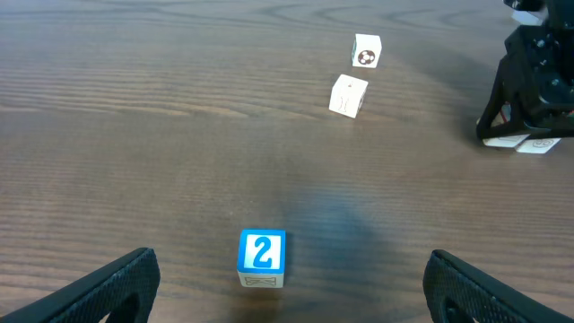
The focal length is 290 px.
[request] Which sits nearest the claw tips: the cube at (365, 55) or the block at (262, 242)?
[reply] block
